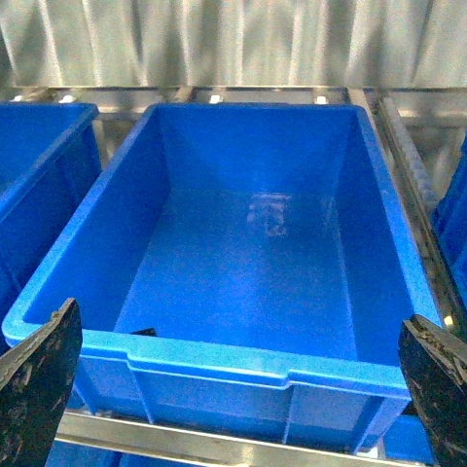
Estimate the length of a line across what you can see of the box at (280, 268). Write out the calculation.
Real size ≈ 35.6 cm
Endpoints: (60, 235), (429, 291)
Size in pixels = √((429 − 60)² + (291 − 235)²) = 373 px
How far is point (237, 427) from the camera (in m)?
0.38
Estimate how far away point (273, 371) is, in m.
0.28
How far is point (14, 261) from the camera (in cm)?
46.6
